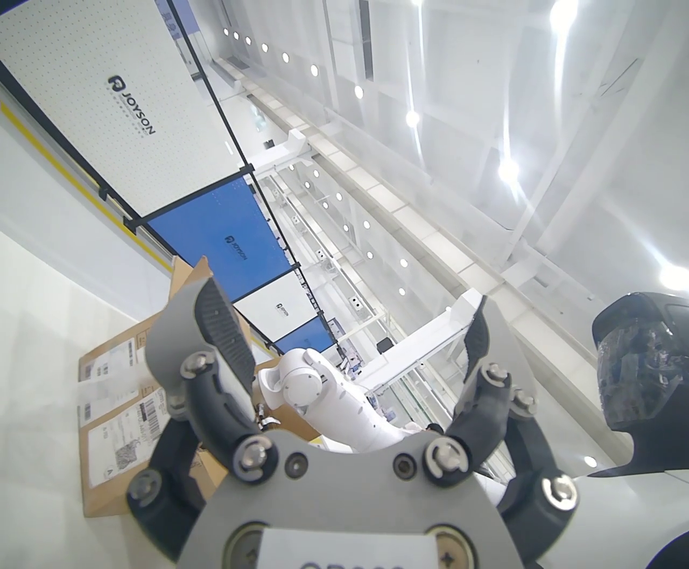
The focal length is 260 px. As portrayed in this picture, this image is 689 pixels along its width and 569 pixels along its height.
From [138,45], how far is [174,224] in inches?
53.02

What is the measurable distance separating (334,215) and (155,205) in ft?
21.049

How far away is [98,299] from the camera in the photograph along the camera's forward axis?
0.490 metres

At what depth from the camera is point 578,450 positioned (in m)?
4.324

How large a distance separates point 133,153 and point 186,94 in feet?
1.964

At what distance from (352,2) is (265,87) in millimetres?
4840

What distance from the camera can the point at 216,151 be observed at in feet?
7.016

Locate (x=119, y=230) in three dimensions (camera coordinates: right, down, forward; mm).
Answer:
(-1872, -440, 1986)

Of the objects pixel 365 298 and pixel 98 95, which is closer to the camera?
pixel 98 95

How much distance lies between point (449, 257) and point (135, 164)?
502.8 cm

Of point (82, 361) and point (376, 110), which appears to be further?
point (376, 110)

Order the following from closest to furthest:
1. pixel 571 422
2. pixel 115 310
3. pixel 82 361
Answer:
1. pixel 82 361
2. pixel 115 310
3. pixel 571 422

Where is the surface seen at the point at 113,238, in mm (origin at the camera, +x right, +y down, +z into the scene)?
(-1805, -347, 1863)

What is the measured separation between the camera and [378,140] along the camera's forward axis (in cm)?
590.3

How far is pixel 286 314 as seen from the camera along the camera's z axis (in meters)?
4.332

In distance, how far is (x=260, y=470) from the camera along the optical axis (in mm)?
55

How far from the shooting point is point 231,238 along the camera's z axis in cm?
279.7

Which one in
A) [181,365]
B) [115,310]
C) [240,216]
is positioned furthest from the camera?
[240,216]

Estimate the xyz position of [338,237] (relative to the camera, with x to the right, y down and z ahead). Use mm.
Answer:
(-378, -1489, 8184)

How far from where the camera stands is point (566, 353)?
416.2cm

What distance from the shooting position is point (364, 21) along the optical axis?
4.462 m

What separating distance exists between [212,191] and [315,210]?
241.97 inches

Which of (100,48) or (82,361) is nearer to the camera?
(82,361)
